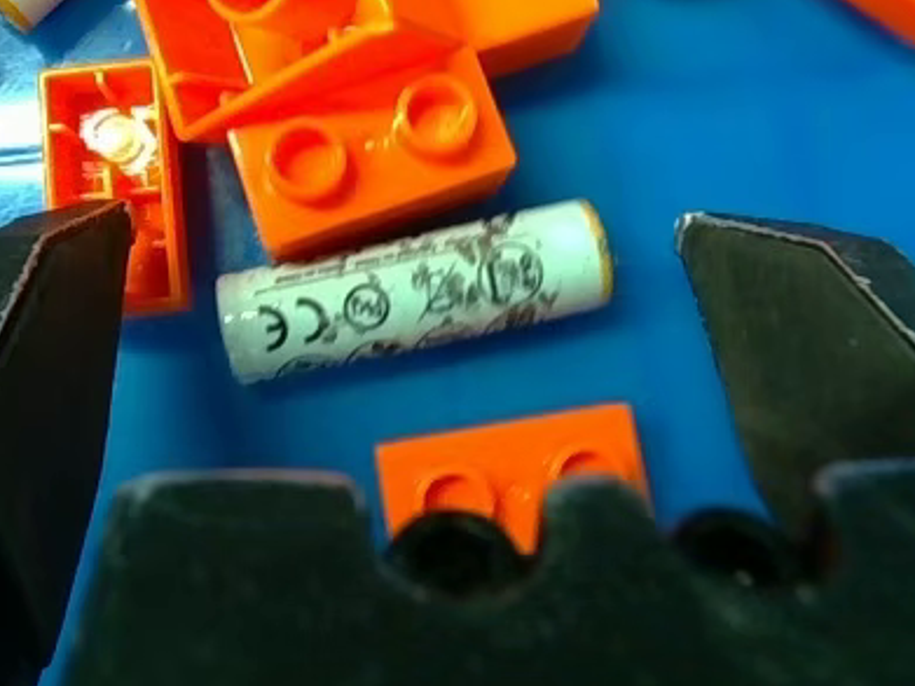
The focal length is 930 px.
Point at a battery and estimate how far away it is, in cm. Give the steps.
Pixel: (530, 265)
Edge pixels: (224, 334), (608, 250)
Apparent size = √((608 − 224)² + (334 − 250)²) = 393 px
True size ≈ 4.5 cm
Depth = focal length × true size / apparent size = 930 × 4.5 / 393 = 10.6 cm
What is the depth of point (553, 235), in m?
0.107
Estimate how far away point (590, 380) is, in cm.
11.4
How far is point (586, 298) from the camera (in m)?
0.107
